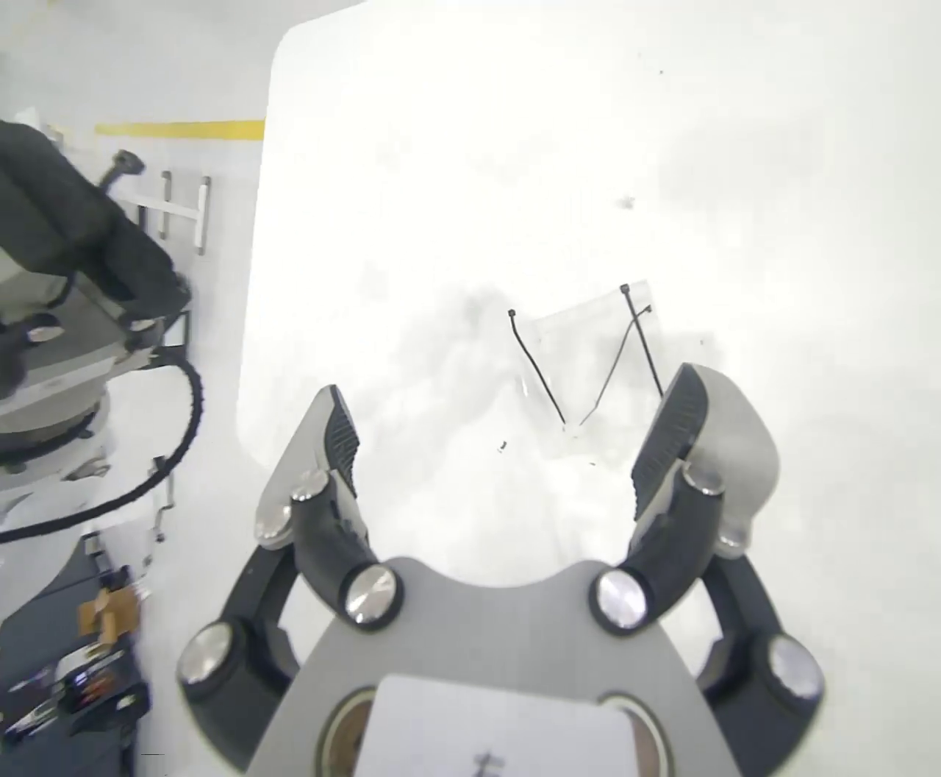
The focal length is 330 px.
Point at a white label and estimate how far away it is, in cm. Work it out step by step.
Pixel: (426, 727)
Endpoints: (367, 726), (631, 726)
Size in pixels = 631 - 367 = 264 px
Actual size ≈ 3.5 cm
Depth = focal length · actual size / size in pixels = 330 · 3.5 / 264 = 4.4 cm
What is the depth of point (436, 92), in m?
0.304
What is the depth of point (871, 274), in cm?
16.7
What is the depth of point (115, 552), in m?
3.071
